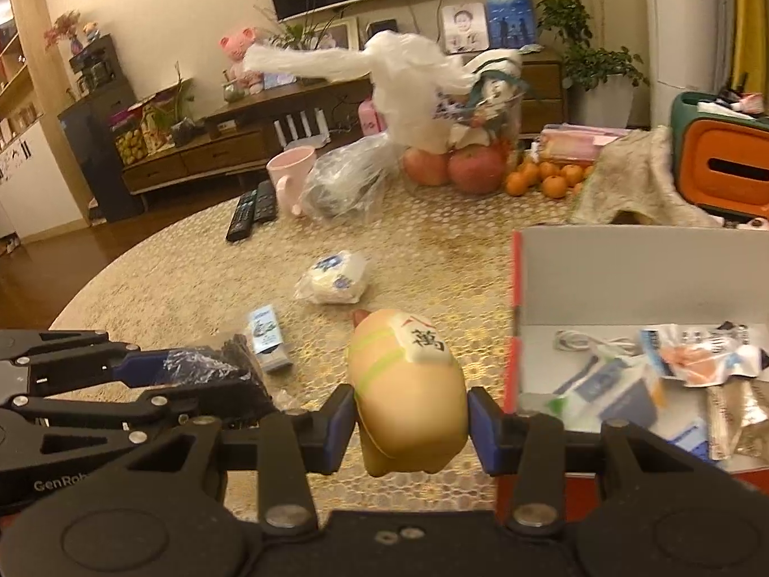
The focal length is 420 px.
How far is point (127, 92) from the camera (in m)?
2.012
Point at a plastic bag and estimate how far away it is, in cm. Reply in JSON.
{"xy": [345, 184], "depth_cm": 57.7}
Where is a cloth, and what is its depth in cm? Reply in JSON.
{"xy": [631, 179], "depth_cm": 51.0}
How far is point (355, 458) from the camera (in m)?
0.317
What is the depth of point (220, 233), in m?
0.680
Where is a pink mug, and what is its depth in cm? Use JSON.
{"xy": [289, 169], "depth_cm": 60.0}
